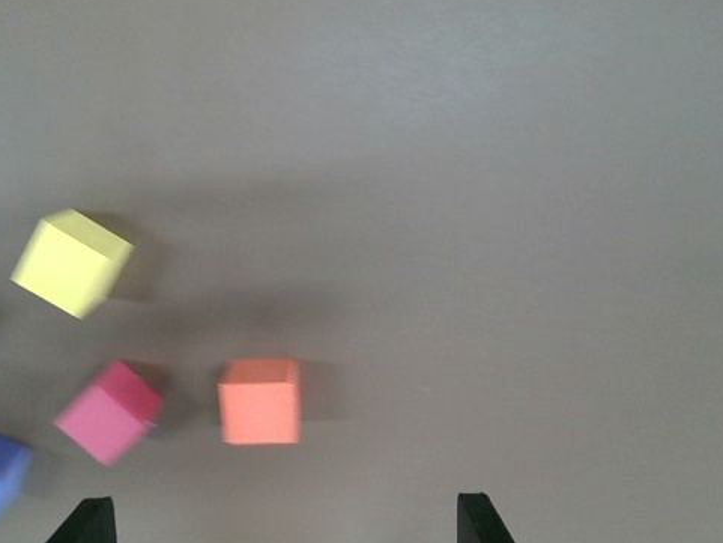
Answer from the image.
1. Say the depth of the orange cube seen at (259,400).
1. 35.6 inches
2. 20.2 inches
2. 20.2 inches
2. Say the depth of the spot at (471,277).
1. 21.8 inches
2. 69.4 inches
3. 123.7 inches
4. 38.9 inches
1. 21.8 inches
3. distance camera the spot at (418,528)
1. 24.5 inches
2. 12.5 inches
1. 24.5 inches
4. Does the spot at (589,197) fall at a range of less than 10 inches from the camera?
1. No
2. Yes
1. No
5. From where this photo was taken, how far away is the spot at (272,145)?
1. 38.3 inches
2. 20.2 inches
3. 5.6 inches
4. 10.7 inches
2. 20.2 inches
6. Under 40 inches from the camera, the spot at (722,14)?
1. Yes
2. No
1. Yes
